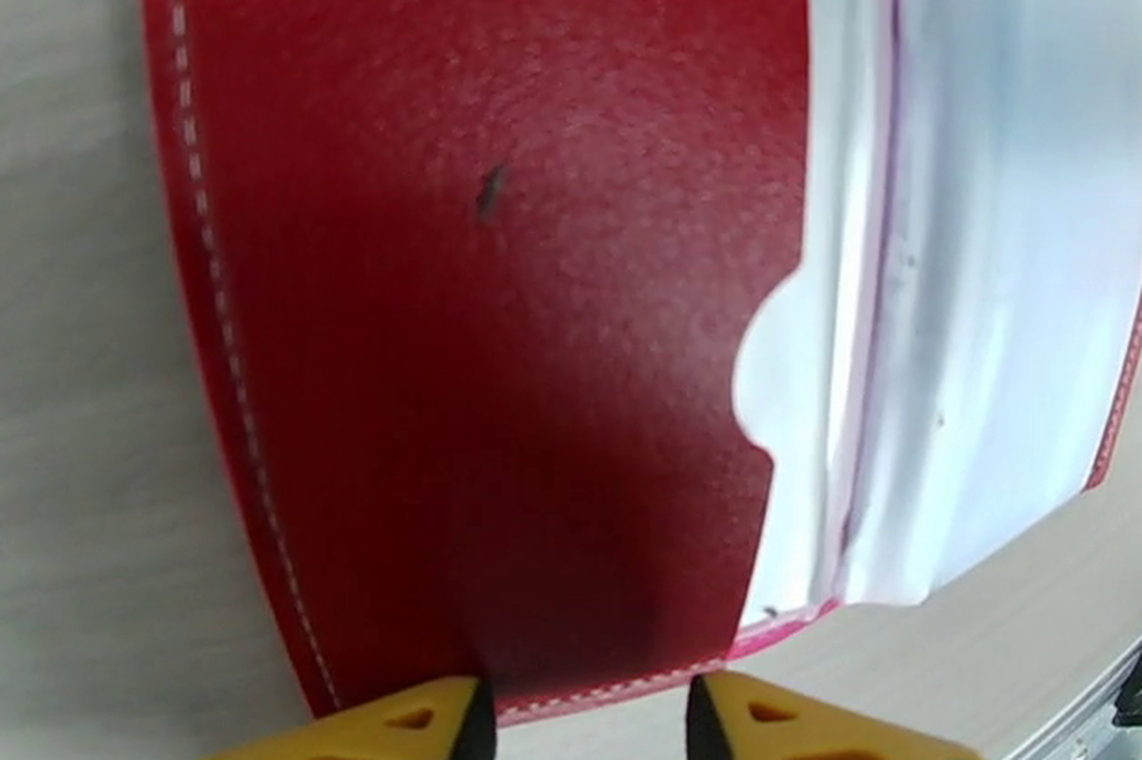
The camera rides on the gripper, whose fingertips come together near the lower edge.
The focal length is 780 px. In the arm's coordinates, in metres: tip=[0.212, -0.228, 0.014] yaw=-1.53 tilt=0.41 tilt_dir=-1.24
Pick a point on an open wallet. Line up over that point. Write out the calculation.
Open wallet: pixel (483, 261)
Where the gripper would land: (572, 715)
Offset right in the picture ≈ -0.010 m
Offset up in the picture ≈ 0.060 m
Picture right, in the arm's axes = (cos(yaw), sin(yaw)) = (cos(-1.53), sin(-1.53)) = (0.041, -0.999)
Picture up, in the arm's axes = (-sin(yaw), cos(yaw)) = (0.999, 0.041)
Move = offset right × picture right + offset up × picture up = -0.010 × (0.041, -0.999) + 0.060 × (0.999, 0.041) = (0.060, 0.012) m
Target = tip + move = (0.212, -0.228) + (0.060, 0.012) = (0.272, -0.216) m
Distance to move = √(0.060² + 0.012²) = 0.061 m
Lined up before the move (within 0.02 m)? 0.061 ≥ 0.02, so no
